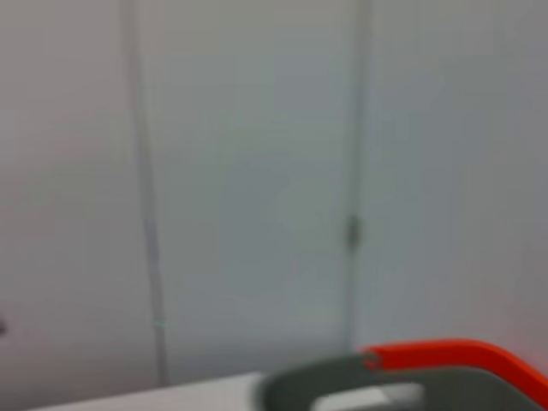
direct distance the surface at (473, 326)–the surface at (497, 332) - 0.03 m
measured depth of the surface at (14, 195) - 0.64 m
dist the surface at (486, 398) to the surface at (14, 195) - 0.58 m
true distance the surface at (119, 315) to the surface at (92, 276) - 0.07 m
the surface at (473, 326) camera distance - 0.54 m
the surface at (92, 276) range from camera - 0.70 m
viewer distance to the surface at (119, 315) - 0.73 m
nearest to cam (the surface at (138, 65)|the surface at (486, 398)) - the surface at (486, 398)
